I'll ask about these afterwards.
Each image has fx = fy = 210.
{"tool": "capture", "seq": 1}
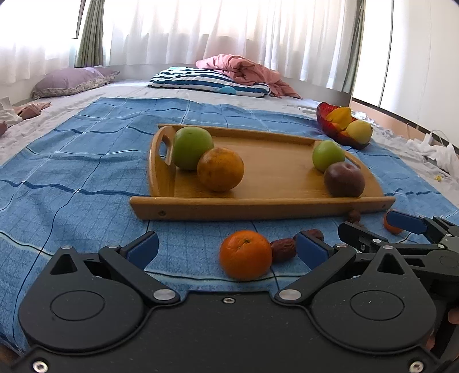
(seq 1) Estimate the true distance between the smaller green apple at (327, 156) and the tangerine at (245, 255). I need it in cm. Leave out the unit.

26.0

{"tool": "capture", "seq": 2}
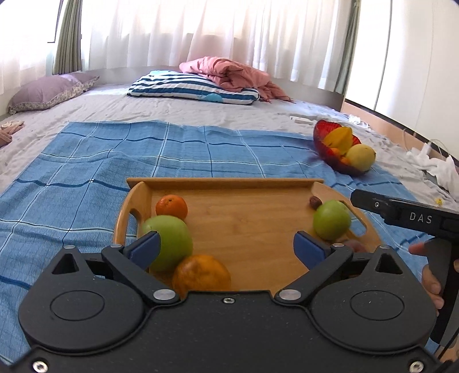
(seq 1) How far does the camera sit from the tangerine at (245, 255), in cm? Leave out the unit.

14.9

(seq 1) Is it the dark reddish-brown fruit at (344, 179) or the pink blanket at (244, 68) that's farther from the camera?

pink blanket

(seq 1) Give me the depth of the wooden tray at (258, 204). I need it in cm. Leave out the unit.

21.9

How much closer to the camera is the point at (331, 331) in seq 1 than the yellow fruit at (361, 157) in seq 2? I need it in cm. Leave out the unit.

46.8

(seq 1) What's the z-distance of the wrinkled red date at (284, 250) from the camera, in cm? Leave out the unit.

17.6

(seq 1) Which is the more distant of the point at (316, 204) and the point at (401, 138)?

point at (401, 138)

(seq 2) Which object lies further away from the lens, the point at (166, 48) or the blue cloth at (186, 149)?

point at (166, 48)

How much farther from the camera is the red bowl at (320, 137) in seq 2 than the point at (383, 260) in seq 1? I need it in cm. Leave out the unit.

50.6

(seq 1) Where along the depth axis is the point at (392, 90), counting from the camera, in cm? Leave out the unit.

111.0

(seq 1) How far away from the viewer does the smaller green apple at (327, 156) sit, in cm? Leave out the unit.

33.4

